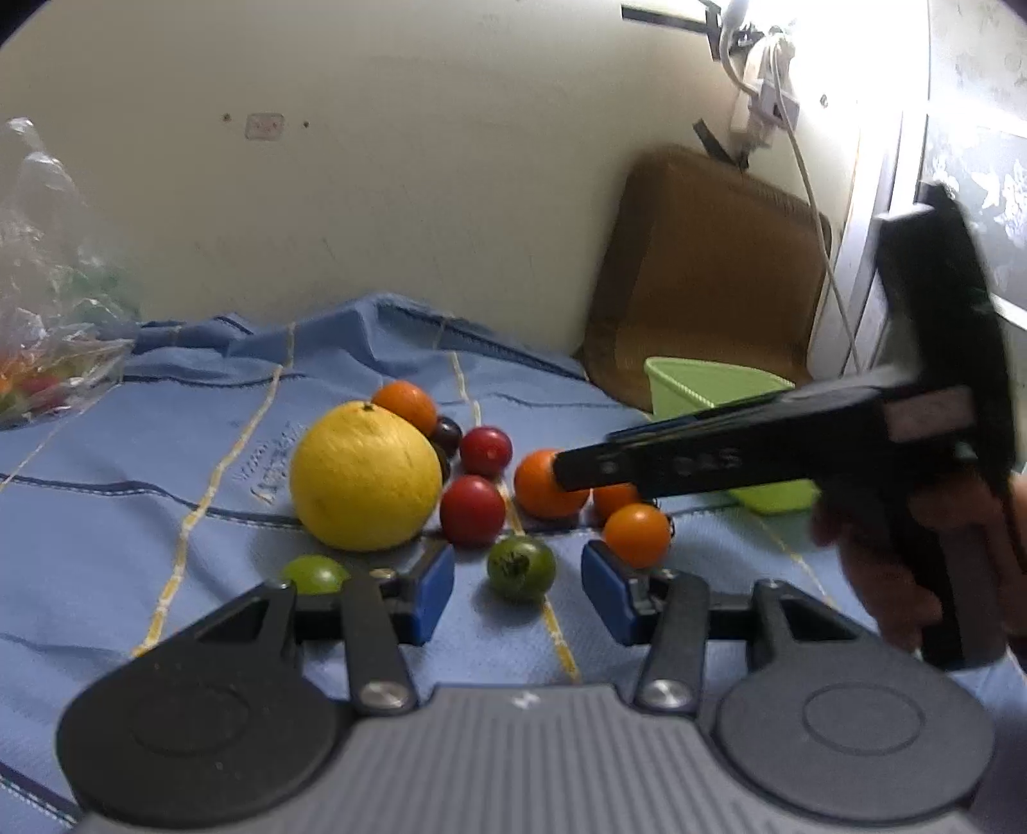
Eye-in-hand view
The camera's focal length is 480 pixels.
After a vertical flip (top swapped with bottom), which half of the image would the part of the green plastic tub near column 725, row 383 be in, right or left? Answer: Right.
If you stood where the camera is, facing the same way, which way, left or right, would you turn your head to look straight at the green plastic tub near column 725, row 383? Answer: Right.
